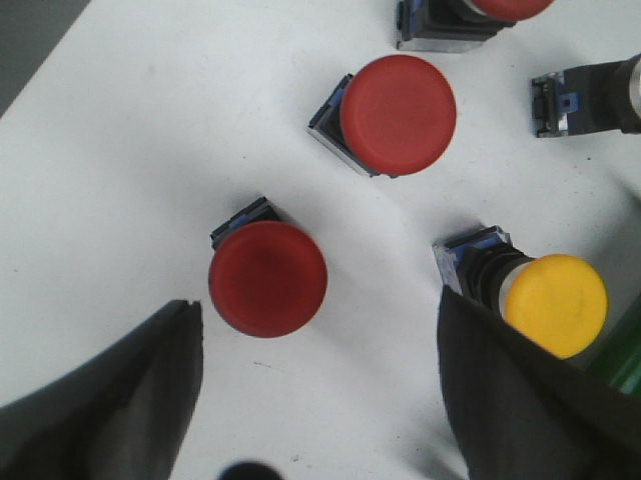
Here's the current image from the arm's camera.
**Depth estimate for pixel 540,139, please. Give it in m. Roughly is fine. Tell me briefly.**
Measured from the camera, pixel 540,139 is 0.25 metres away.

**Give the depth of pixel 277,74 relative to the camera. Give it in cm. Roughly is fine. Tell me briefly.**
The camera sees pixel 277,74 at a depth of 22 centimetres.

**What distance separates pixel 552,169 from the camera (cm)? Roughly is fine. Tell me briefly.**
The camera sees pixel 552,169 at a depth of 25 centimetres.

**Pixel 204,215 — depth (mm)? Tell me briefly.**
The camera sees pixel 204,215 at a depth of 226 millimetres.

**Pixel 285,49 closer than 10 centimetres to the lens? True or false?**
false

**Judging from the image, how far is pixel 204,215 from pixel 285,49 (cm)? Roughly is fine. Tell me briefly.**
Pixel 204,215 and pixel 285,49 sit about 8 centimetres from each other.

